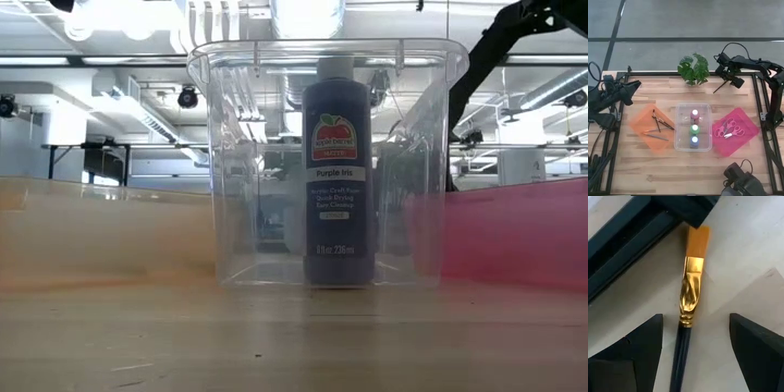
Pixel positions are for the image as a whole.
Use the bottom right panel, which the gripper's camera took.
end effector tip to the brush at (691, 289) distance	23mm
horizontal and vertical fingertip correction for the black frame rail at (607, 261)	48mm left, then 40mm up
